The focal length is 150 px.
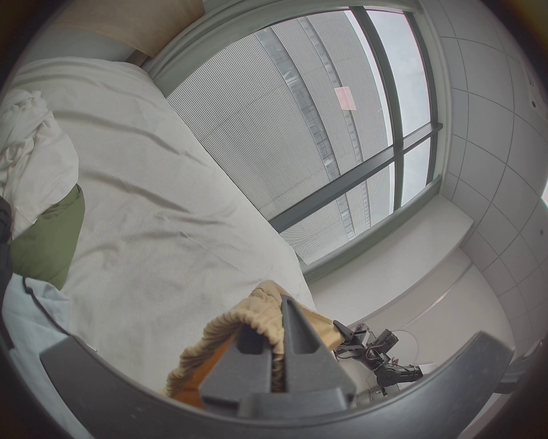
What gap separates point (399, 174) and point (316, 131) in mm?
1264

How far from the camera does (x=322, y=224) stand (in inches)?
62.34

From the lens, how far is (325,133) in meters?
1.090

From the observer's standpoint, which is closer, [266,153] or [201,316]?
[201,316]

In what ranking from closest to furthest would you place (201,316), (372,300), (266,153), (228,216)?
(201,316) < (228,216) < (266,153) < (372,300)

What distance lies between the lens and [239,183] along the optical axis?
1.179 meters

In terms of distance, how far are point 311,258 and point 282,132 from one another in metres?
1.529

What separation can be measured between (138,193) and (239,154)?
90.2 cm

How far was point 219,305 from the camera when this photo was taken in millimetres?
309

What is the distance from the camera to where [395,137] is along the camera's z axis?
117.9 cm

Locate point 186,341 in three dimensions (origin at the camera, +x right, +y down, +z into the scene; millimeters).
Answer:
(-153, 214, 190)

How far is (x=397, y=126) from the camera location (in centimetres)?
109.5

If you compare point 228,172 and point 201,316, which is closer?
point 201,316

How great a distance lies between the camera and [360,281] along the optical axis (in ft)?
5.533

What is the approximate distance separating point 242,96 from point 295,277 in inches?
52.43

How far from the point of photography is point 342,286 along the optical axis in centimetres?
177.6

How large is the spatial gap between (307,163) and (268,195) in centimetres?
44.9

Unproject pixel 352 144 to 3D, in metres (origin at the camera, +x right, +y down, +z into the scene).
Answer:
(0.731, -0.699, 1.194)

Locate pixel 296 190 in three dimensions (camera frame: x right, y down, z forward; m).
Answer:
(0.215, -0.274, 1.366)

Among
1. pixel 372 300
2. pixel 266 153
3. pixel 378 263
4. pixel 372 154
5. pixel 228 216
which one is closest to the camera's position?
pixel 228 216

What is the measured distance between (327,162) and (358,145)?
1.221 ft

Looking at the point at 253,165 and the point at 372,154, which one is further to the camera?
the point at 372,154

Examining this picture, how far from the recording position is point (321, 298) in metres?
1.813
